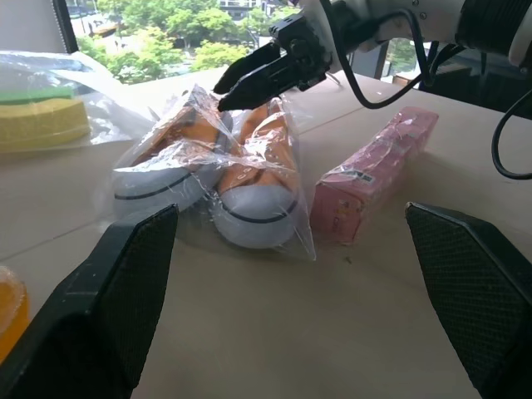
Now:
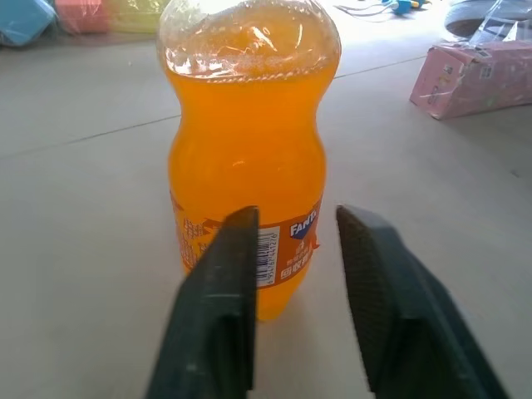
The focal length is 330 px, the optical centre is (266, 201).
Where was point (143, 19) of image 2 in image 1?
[32, 139]
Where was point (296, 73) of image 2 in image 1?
out of view
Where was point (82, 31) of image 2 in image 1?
out of view
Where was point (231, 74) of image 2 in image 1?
out of view
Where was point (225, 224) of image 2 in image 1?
on the gripper
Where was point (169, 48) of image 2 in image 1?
out of view
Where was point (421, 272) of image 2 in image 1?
on the gripper
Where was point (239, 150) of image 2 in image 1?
out of view
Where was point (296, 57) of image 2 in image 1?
out of view
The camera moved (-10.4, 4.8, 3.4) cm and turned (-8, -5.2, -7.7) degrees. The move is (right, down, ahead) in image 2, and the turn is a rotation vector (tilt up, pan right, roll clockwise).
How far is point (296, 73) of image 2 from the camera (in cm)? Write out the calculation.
Match in image 1: out of view, so can't triangulate
Estimated depth ≈ 9.7 cm
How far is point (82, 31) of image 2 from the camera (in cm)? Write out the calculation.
Match in image 1: out of view, so can't triangulate
Estimated depth ≈ 41.1 cm
